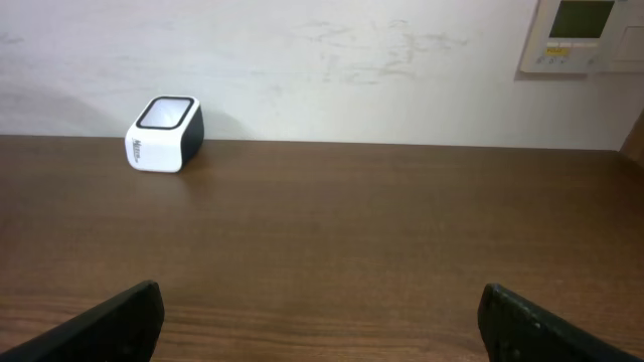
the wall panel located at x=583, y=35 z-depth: 51 cm
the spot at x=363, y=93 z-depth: 57 cm
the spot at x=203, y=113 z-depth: 60 cm
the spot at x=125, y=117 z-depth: 62 cm
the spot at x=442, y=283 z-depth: 32 cm
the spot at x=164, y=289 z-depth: 31 cm
